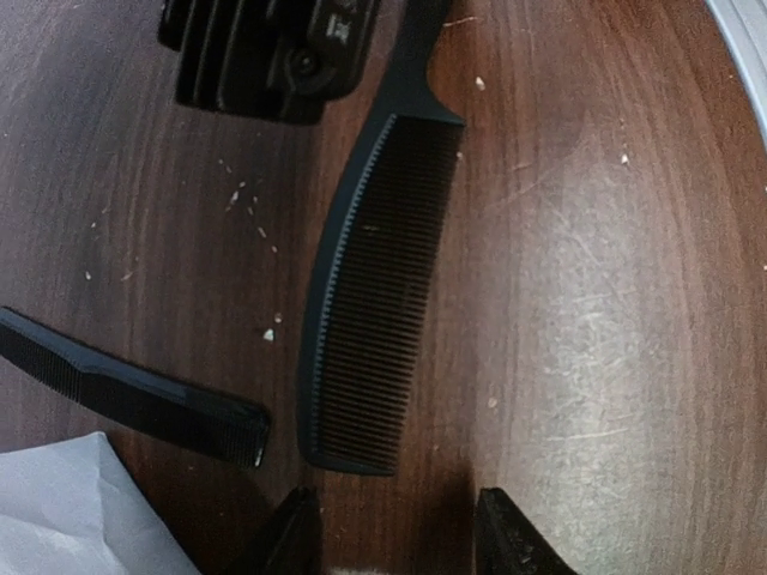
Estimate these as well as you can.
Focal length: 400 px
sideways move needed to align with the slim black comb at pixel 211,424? left: 6.0 cm
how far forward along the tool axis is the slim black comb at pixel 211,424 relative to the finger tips 2.6 cm
